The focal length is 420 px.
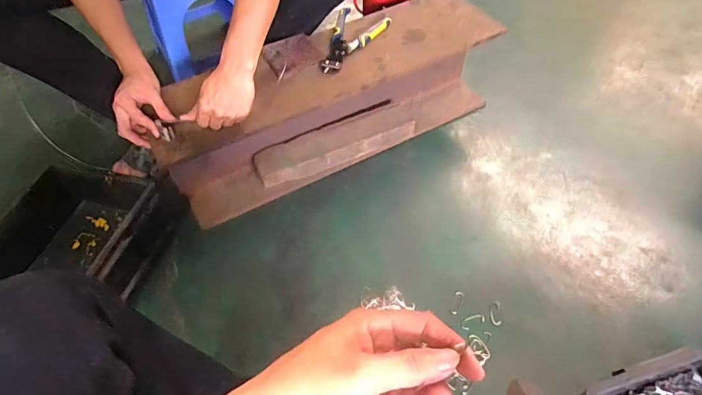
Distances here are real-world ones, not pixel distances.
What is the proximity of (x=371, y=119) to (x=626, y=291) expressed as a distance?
1.879ft

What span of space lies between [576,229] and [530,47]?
60.2 cm

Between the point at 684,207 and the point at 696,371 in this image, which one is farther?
the point at 684,207

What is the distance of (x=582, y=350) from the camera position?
679 mm

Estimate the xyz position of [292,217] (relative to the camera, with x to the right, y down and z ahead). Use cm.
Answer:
(-11.7, 4.1, 84.0)

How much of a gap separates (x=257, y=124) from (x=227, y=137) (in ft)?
0.186

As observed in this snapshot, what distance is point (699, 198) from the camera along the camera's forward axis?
0.840 meters

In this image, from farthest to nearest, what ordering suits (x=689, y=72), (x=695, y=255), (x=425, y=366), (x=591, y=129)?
(x=689, y=72)
(x=591, y=129)
(x=695, y=255)
(x=425, y=366)

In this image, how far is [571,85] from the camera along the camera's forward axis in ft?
3.484

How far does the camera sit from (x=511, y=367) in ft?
2.189

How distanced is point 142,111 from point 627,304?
2.874ft

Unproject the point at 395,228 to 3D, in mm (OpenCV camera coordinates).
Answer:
(84, 59, 819)

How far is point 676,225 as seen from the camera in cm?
81.7

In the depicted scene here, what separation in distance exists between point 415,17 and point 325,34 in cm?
20.0

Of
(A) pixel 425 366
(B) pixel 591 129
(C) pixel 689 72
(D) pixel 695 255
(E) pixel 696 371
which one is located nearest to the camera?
(A) pixel 425 366

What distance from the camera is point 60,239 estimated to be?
833mm

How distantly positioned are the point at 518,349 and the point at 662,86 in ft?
2.613

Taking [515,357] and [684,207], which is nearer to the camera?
[515,357]

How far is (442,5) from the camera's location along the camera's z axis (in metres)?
0.926

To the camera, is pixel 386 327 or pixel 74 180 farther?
pixel 74 180

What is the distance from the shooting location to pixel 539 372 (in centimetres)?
65.6

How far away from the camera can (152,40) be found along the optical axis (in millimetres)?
1199

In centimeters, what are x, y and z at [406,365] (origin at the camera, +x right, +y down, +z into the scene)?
(3.0, 9.3, 23.5)
